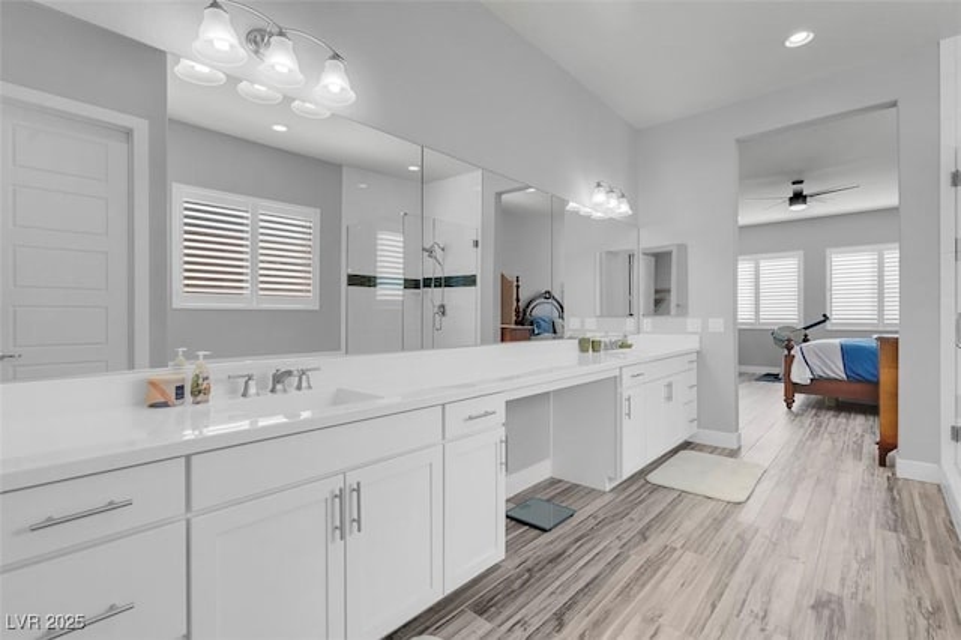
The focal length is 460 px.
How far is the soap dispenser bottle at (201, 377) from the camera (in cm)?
144.7
